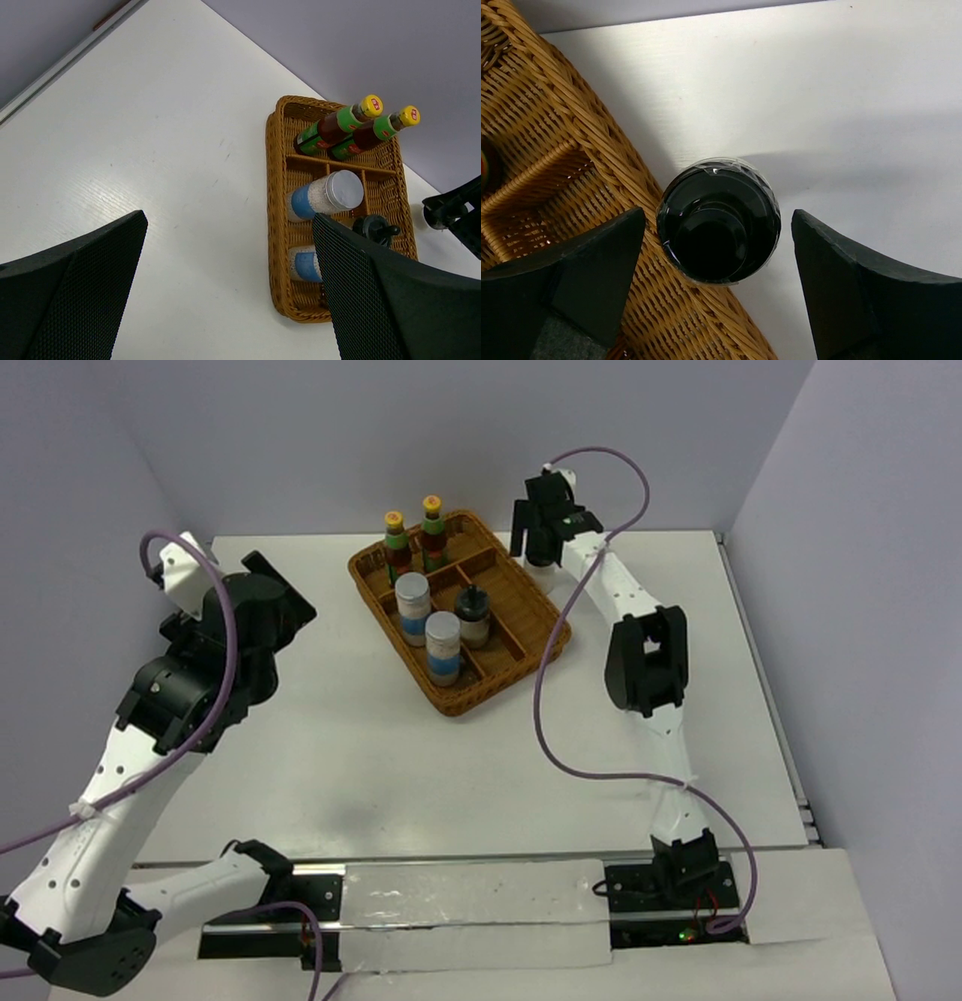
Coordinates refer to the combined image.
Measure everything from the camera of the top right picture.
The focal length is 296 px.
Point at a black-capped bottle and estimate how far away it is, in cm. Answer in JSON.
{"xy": [719, 218], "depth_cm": 10.2}
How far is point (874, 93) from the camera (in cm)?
23.0
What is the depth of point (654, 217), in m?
0.18
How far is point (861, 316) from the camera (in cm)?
6.8
